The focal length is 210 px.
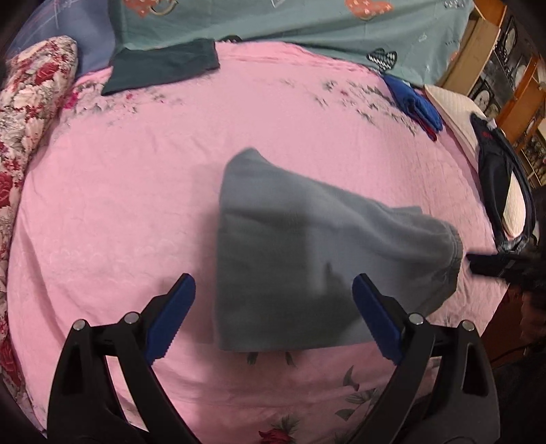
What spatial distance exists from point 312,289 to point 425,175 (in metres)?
0.353

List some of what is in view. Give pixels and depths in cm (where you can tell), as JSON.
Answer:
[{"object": "bed", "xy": [113, 191], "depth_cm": 19.9}, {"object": "grey pants", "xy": [307, 260]}]

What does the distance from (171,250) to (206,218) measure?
0.049 metres

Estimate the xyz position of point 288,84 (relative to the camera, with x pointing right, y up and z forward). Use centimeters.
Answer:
(3.3, 27.7, 37.2)

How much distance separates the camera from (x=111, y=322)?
13.4 cm

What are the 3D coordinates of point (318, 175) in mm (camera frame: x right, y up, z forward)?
(59, 56, 266)

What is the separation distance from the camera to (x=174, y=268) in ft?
0.579

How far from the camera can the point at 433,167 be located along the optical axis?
35.6 centimetres

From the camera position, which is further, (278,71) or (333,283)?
(278,71)

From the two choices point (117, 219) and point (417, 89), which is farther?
point (417, 89)

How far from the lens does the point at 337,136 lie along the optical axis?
0.317 m

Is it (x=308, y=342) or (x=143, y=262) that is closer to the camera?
(x=308, y=342)

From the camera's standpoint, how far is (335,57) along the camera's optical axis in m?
0.478

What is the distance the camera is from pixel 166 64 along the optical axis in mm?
309

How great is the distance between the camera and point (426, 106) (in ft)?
1.468

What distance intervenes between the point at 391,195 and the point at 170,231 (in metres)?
0.295

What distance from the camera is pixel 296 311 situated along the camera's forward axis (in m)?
0.147

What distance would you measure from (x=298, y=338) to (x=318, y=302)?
0.108 ft
